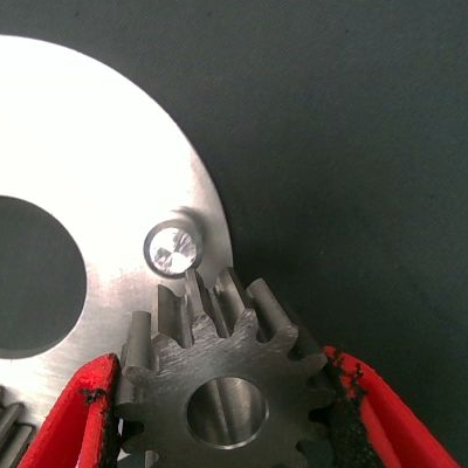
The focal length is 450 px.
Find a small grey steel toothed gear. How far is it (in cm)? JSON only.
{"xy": [217, 397], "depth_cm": 9.2}
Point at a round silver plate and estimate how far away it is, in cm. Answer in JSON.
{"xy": [38, 124], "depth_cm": 12.4}
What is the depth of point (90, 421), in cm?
7.4
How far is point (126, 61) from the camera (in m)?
0.127
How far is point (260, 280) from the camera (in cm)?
10.2
